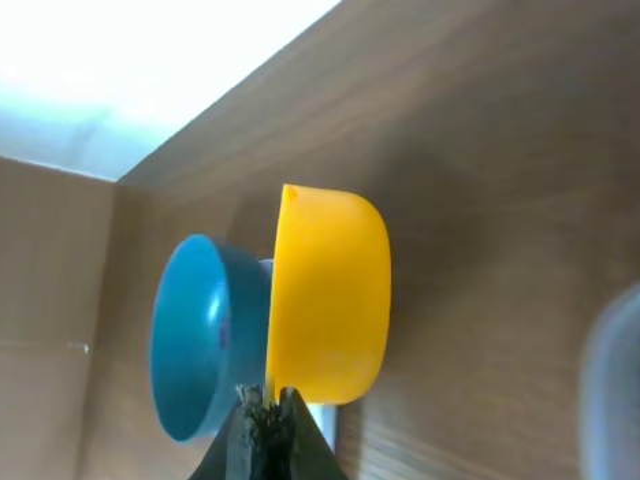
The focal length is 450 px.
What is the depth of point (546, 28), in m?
0.261
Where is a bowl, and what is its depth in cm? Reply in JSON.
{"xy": [208, 343], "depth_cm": 44.6}
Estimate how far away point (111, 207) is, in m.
1.124
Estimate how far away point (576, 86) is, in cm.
24.1
